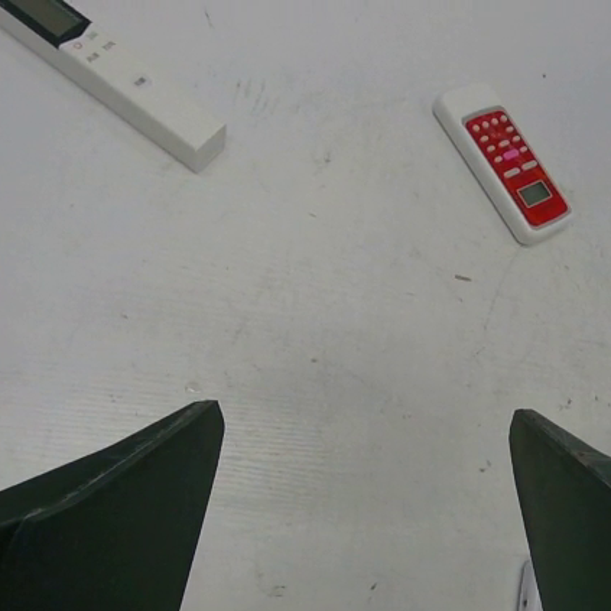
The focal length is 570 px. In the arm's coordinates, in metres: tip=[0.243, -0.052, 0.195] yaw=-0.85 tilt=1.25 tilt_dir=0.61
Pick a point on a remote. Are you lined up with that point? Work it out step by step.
Remote: pixel (519, 187)
Spot straight below the gripper: (270, 491)
Offset right in the picture ≈ 0.161 m
Offset up in the picture ≈ 0.223 m
Picture right, in the arm's axes = (cos(yaw), sin(yaw)) = (cos(-0.85), sin(-0.85)) = (0.660, -0.751)
Picture up, in the arm's axes = (-sin(yaw), cos(yaw)) = (0.751, 0.660)
Move = offset right × picture right + offset up × picture up = 0.161 × (0.660, -0.751) + 0.223 × (0.751, 0.660) = (0.274, 0.026) m
New position = tip + move = (0.243, -0.052) + (0.274, 0.026) = (0.517, -0.026) m
Distance to move = √(0.274² + 0.026²) = 0.275 m
Lined up (within 0.02 m)? 0.275 ≥ 0.02, so no
